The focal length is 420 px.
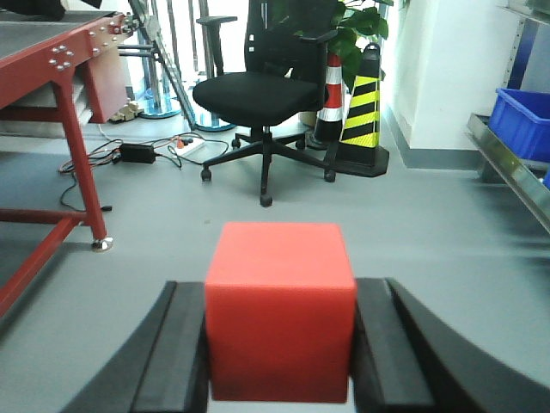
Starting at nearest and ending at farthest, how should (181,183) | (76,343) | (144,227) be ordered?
(76,343) → (144,227) → (181,183)

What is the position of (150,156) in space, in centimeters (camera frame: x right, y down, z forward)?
(-67.8, -18.8, 230.3)

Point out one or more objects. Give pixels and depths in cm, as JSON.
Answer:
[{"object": "bright-red magnetic block", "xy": [281, 311], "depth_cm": 9.2}]

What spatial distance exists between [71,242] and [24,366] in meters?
0.595

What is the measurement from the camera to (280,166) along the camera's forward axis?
2288mm

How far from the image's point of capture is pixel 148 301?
1429 millimetres

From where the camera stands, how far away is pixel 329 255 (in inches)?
3.86

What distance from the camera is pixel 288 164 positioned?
7.569ft

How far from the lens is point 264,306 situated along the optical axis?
92 mm

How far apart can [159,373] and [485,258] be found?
69.00 inches

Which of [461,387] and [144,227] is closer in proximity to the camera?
[461,387]

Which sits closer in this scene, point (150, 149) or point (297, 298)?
point (297, 298)

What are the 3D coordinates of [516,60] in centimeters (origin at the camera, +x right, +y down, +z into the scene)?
(102.3, -55.6, 183.3)

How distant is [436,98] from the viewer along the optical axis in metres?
2.039

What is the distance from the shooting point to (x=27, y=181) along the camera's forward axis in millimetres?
2139

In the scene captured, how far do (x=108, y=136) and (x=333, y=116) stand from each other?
4.488ft

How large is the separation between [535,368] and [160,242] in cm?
133.3

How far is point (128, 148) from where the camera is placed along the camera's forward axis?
2.303 meters
